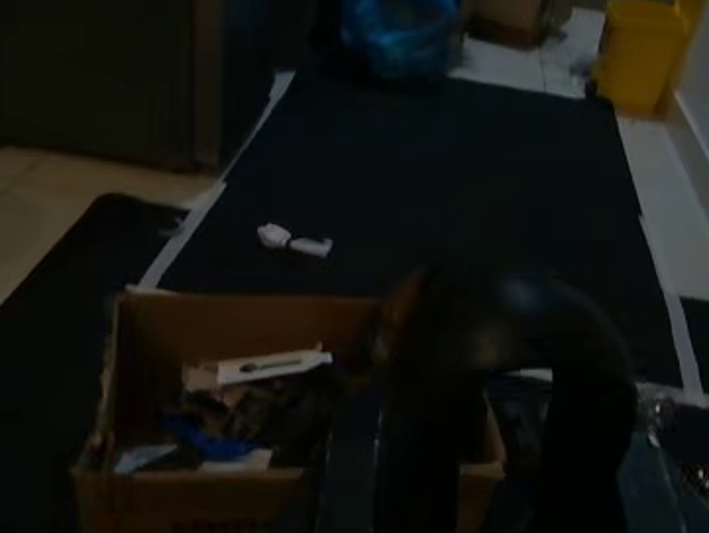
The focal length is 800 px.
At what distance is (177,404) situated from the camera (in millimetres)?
1089

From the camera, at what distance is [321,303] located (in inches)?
42.70

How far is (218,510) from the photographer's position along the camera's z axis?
33.79 inches

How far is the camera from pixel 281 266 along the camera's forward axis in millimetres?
1431

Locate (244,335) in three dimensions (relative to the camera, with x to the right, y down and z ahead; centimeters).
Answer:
(-14.7, 9.0, 108.7)

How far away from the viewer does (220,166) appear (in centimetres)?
166.9

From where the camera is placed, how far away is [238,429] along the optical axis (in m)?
1.04

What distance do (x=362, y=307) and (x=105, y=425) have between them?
1.201 ft

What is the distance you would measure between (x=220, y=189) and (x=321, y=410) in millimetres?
747

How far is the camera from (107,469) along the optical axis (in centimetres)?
85.5

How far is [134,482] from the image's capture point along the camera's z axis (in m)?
0.82

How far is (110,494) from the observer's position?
32.43 inches

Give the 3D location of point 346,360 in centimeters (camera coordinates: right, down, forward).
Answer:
(-1.0, 12.2, 105.5)

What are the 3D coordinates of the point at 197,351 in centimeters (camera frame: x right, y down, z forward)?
(-21.0, 11.1, 108.9)

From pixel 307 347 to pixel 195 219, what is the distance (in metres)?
0.53
